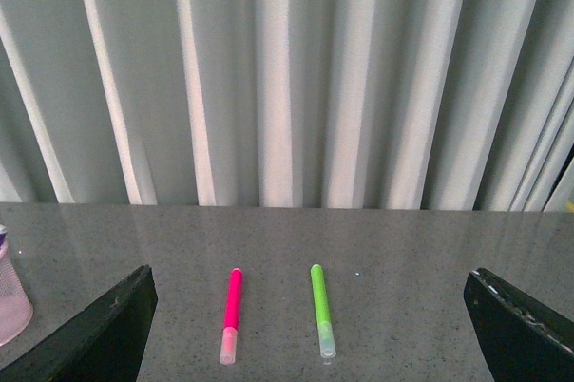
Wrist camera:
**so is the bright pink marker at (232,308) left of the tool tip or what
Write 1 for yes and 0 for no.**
1

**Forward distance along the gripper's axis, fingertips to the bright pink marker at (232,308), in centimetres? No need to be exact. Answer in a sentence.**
For the fingertips to be even with the bright pink marker at (232,308), the arm must advance 24cm.

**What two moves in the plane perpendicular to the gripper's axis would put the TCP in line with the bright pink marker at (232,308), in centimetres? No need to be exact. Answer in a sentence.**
The alignment correction needed for the bright pink marker at (232,308) in the gripper's frame is 6cm left and 27cm down.

